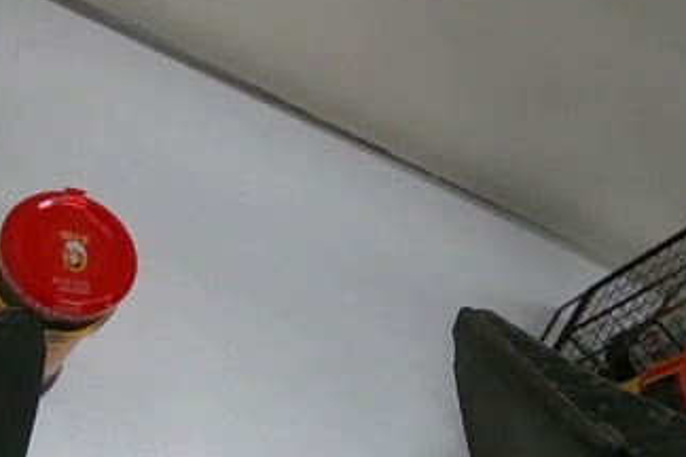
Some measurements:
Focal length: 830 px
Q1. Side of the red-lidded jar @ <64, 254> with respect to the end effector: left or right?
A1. left

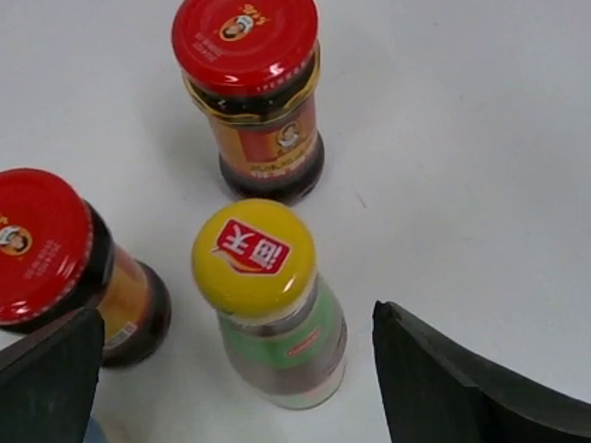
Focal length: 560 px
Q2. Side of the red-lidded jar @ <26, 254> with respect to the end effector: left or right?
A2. left

